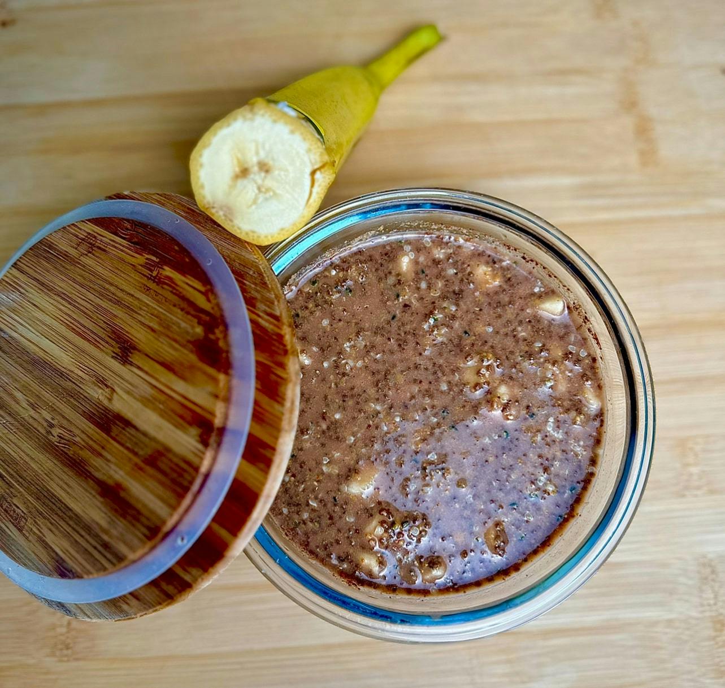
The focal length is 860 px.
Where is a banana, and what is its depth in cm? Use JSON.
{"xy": [292, 145], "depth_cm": 19.2}
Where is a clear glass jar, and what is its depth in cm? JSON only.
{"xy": [607, 478], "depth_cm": 22.3}
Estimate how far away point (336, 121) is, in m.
0.213
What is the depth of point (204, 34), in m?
0.245
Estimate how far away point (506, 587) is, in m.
0.225
